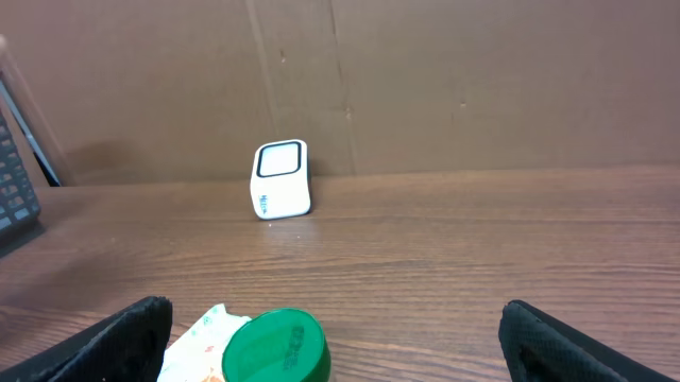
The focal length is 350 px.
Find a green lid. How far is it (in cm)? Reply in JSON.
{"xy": [277, 348], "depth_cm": 21.4}
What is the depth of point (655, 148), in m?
0.505
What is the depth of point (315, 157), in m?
0.669
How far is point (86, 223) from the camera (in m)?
0.648
